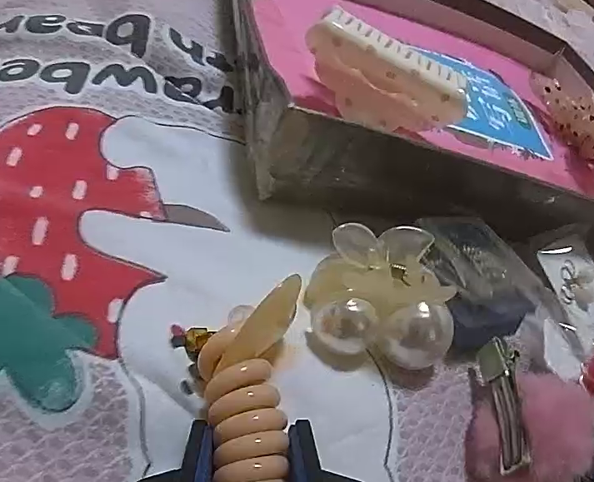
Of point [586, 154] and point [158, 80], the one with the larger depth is point [586, 154].
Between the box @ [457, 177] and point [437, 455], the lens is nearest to point [437, 455].
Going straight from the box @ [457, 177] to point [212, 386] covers 12 cm.
